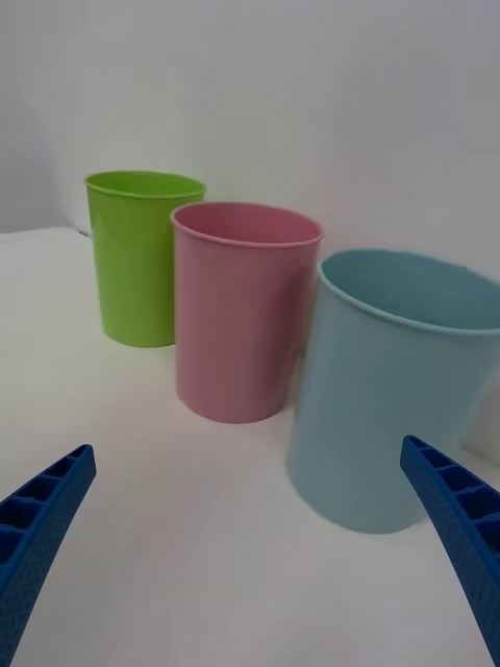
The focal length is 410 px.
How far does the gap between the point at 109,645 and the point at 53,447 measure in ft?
0.679

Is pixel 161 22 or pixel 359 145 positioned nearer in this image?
pixel 359 145

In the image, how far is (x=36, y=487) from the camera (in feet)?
0.399

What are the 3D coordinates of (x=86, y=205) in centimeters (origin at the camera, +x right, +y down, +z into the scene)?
(-36.4, -30.0, 93.5)

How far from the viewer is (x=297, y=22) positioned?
0.465 m

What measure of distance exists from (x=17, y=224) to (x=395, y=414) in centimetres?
131.2

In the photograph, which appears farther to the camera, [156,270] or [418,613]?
[156,270]

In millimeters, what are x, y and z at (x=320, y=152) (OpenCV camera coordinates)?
(91, -224, 495)

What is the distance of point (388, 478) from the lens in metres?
0.336

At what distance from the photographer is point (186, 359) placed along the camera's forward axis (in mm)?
472

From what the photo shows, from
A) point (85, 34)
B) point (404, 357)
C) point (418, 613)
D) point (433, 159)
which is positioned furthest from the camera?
point (85, 34)

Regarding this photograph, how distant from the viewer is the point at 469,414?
318 millimetres

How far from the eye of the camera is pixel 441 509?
112 millimetres

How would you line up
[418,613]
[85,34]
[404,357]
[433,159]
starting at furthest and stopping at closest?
[85,34]
[433,159]
[418,613]
[404,357]

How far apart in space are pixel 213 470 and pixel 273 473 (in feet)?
0.207

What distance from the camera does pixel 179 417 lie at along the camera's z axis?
48.7 centimetres

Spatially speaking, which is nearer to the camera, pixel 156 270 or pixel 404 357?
pixel 404 357

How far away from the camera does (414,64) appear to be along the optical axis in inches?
15.83

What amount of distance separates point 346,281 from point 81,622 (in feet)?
1.157

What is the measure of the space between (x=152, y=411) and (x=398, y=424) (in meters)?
0.293

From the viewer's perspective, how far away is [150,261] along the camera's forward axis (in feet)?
1.771

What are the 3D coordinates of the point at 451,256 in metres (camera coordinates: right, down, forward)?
(0.219, -0.085, 0.433)

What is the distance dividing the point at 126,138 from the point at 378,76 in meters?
0.484
